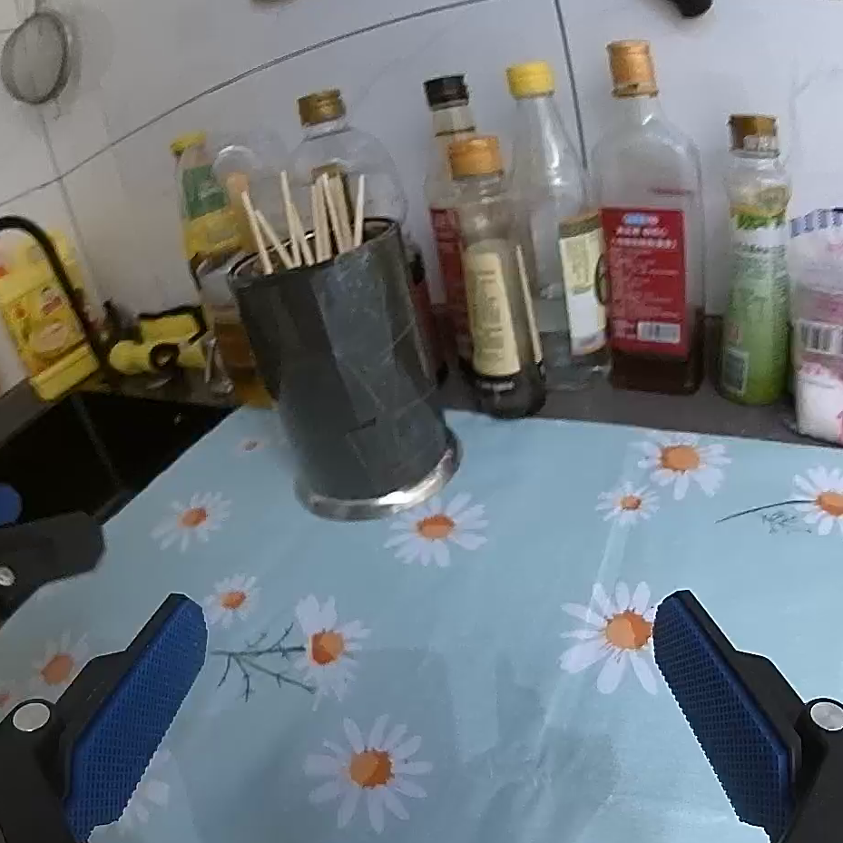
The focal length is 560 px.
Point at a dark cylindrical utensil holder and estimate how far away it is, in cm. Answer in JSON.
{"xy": [340, 347], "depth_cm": 29.5}
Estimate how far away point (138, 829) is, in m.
0.19
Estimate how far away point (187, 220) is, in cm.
52.2
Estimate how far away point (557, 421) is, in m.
0.40
